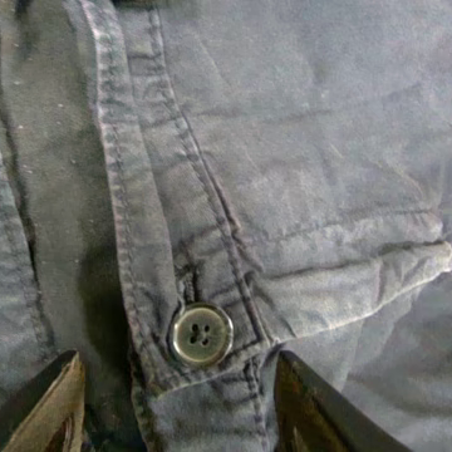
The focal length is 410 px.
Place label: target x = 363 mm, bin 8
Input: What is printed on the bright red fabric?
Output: The fabric is grey, with no visible print
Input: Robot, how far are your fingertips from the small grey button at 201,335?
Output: 1.6 centimetres
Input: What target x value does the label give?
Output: 363 mm
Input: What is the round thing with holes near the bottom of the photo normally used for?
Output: Fastening clothing
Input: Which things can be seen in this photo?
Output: Grey stitched fabric, a button, two gripper fingers
